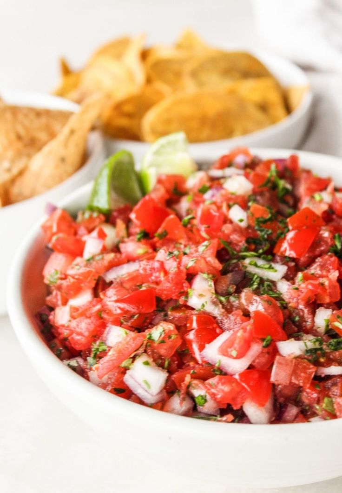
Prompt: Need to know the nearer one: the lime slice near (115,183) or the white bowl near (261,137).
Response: Should be the lime slice.

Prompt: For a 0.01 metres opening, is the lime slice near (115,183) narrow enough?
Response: no

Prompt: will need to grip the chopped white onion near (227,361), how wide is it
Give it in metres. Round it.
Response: The chopped white onion near (227,361): about 0.02 metres.

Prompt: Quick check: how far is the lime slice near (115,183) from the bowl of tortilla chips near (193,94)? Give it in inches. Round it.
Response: Close to 5 inches.

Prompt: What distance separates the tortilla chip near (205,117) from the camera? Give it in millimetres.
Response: The depth is 501 millimetres.

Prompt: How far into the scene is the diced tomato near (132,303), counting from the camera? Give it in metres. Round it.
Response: It's about 0.34 metres away.

